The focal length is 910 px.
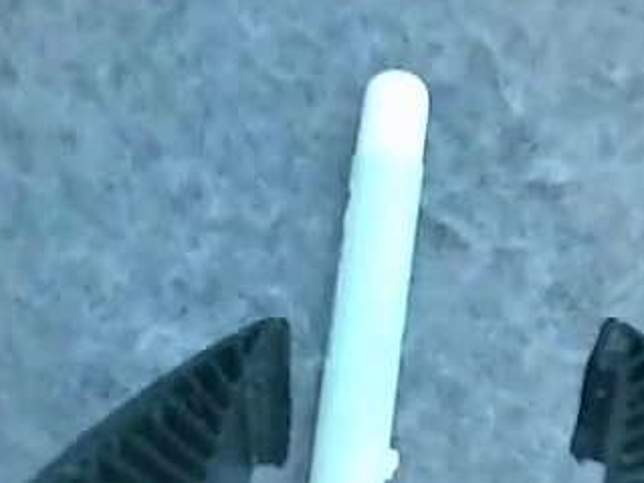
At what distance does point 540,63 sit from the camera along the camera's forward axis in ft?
0.508

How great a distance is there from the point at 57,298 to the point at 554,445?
90 mm

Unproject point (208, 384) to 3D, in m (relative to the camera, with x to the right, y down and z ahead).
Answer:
(-0.014, 0.018, 0.118)

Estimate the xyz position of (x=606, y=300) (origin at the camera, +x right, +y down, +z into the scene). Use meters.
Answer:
(0.047, 0.010, 0.151)

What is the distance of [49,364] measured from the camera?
6.50 inches

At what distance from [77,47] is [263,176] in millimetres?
43

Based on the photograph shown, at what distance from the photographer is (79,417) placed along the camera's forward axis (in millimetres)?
164

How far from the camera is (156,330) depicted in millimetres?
163

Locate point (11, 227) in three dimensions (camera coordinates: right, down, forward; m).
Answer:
(-0.056, -0.003, 0.167)

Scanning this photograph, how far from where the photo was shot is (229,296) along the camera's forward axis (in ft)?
0.529

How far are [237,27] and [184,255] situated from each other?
0.042 metres

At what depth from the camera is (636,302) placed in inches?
5.91

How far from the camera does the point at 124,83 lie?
16.6 cm

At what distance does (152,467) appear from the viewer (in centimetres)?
10.1

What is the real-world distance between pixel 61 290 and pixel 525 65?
0.091 m

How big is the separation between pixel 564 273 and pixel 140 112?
0.264 ft

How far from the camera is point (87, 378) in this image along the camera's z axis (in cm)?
16.4

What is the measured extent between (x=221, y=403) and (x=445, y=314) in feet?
0.173
